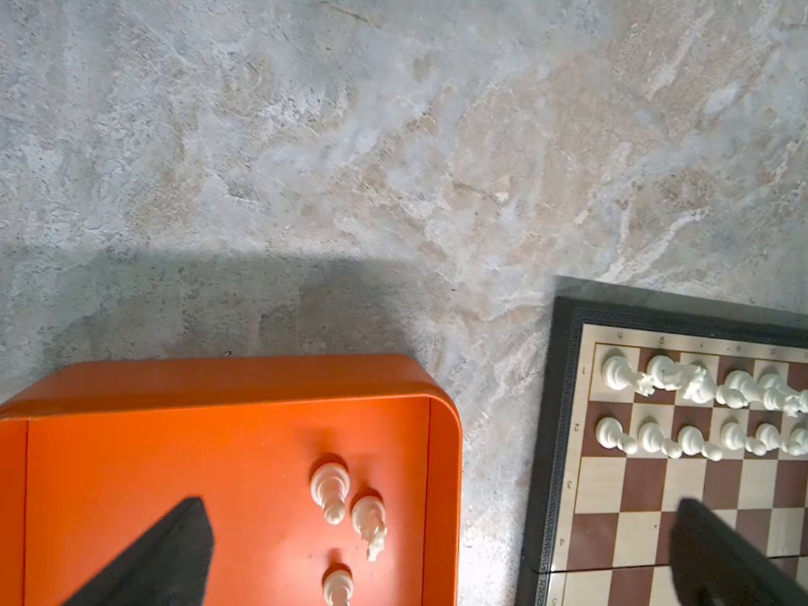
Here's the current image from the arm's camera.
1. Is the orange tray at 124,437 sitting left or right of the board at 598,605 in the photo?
left
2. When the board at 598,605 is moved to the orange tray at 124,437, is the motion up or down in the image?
up
